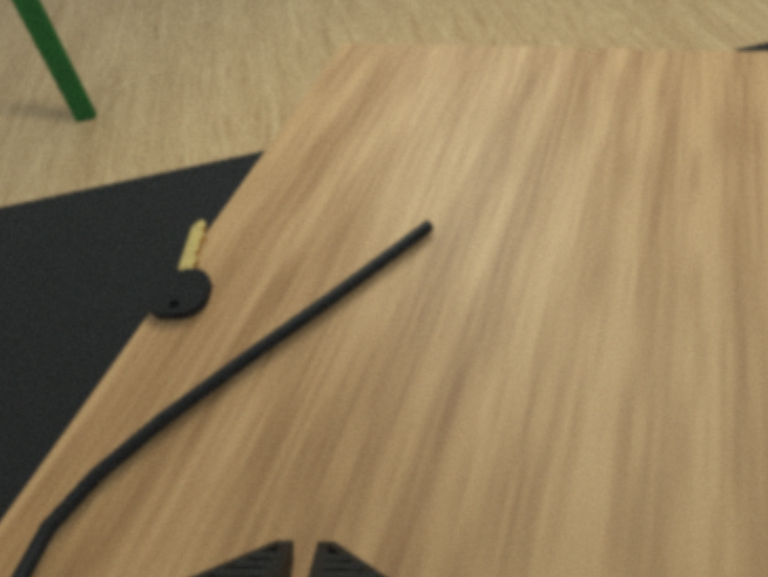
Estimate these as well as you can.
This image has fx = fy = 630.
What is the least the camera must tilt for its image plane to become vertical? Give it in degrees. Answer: Roughly 45 degrees.
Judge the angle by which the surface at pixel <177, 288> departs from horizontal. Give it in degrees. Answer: Roughly 0 degrees.
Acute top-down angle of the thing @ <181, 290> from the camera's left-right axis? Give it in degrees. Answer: Roughly 88 degrees.
